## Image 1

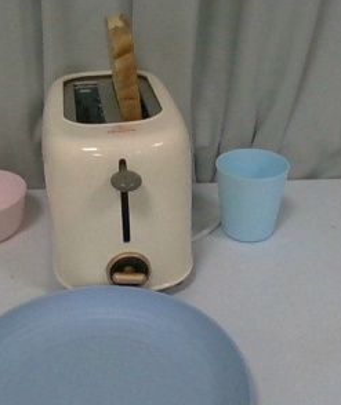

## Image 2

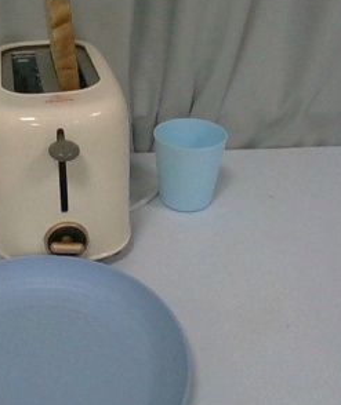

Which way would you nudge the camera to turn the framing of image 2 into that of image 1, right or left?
left
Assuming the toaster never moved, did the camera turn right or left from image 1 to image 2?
right
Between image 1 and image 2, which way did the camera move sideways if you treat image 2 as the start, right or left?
left
